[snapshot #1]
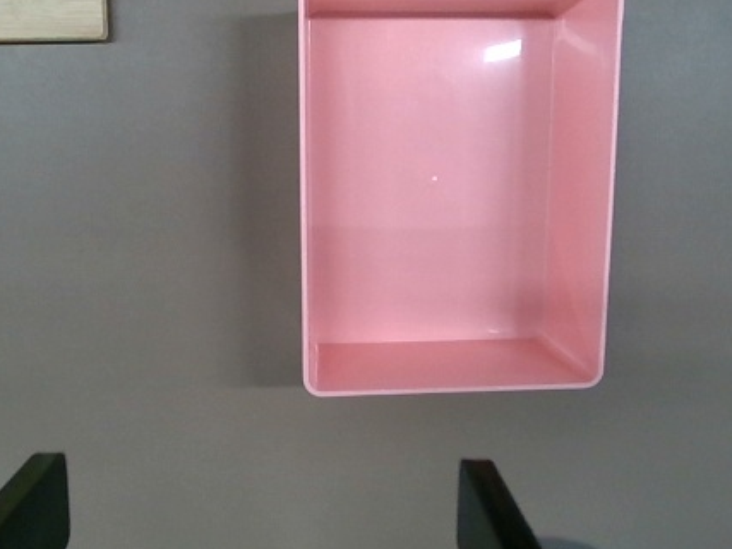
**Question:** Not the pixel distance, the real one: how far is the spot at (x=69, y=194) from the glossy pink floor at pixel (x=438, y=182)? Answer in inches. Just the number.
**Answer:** 13.0

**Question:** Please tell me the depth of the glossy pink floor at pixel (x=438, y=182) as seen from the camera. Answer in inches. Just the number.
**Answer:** 23.8

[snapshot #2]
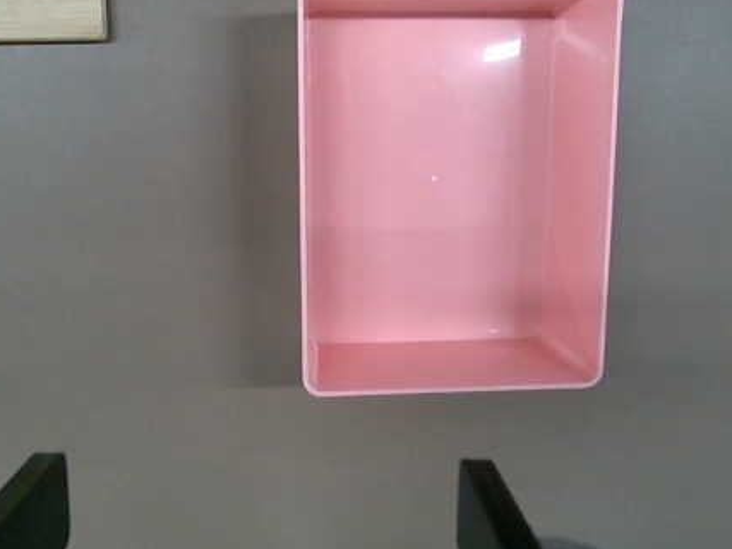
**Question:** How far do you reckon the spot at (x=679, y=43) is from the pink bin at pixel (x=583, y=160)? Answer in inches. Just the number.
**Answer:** 6.4

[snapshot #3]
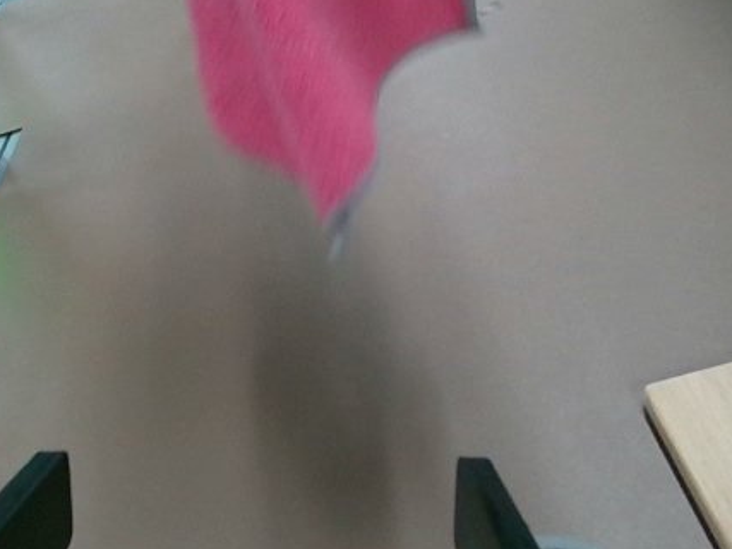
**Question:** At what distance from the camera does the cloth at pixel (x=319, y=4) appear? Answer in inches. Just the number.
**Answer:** 9.7

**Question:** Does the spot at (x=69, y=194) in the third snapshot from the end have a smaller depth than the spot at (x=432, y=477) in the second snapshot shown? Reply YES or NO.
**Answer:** YES

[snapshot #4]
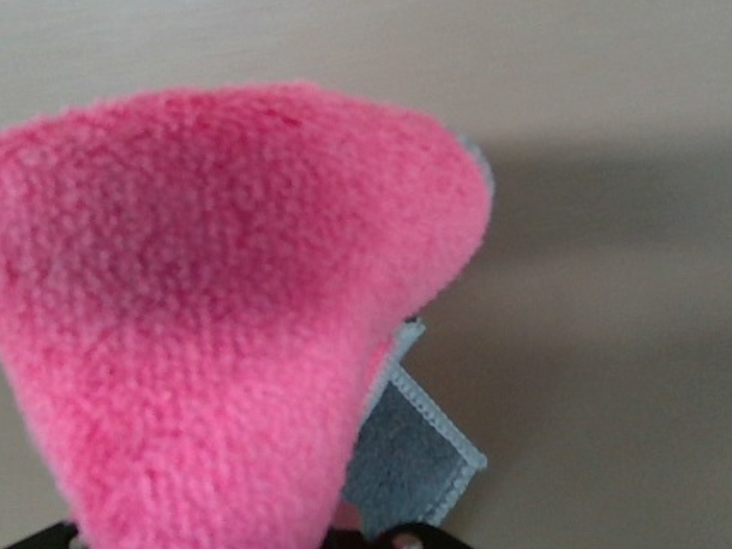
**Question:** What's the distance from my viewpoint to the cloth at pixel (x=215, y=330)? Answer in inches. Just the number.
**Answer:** 3.4

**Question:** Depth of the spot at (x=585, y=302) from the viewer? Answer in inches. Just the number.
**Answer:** 7.6

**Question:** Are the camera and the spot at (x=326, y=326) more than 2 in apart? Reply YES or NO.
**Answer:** YES

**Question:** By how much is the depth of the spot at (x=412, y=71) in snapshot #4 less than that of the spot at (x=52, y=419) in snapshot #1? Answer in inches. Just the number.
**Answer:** 17.0

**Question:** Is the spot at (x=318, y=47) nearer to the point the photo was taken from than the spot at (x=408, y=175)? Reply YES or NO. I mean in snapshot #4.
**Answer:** NO

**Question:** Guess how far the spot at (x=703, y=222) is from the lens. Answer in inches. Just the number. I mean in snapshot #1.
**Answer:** 25.3

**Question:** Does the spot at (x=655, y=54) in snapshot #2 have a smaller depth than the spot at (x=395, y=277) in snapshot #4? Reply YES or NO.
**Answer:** NO

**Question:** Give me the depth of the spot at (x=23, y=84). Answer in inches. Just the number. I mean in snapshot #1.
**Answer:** 21.3

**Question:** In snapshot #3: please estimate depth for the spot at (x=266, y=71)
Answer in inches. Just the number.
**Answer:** 9.8

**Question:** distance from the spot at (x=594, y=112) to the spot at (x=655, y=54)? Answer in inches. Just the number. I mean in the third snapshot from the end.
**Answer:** 4.9

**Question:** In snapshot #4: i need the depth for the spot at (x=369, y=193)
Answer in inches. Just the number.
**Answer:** 3.8

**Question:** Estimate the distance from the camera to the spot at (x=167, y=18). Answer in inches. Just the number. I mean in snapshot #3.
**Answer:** 39.1

